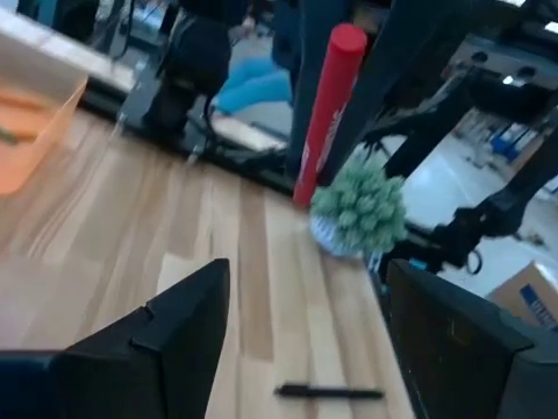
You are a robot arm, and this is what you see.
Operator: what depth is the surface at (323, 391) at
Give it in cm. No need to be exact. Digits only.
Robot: 39
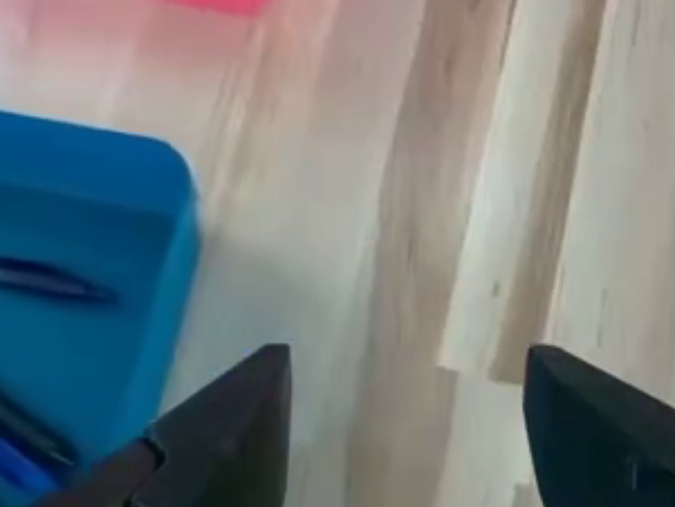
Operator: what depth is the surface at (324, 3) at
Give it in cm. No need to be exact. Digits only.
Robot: 37
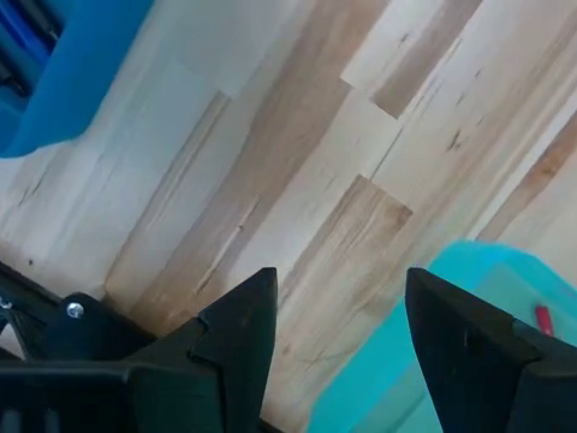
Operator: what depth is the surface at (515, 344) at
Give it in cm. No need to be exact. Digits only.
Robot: 6
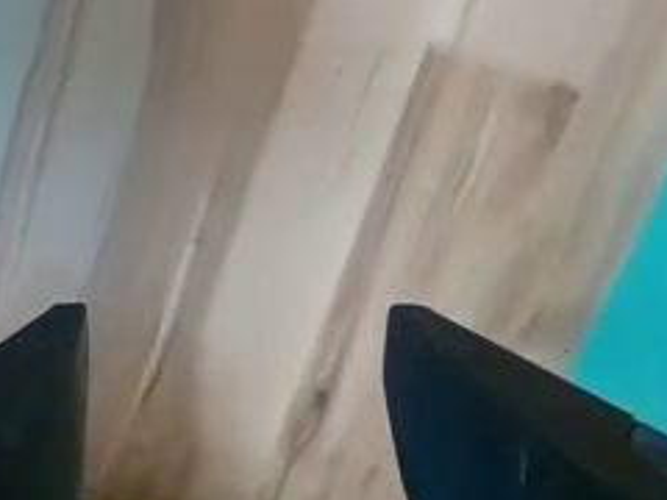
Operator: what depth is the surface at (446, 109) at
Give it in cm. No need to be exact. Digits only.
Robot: 25
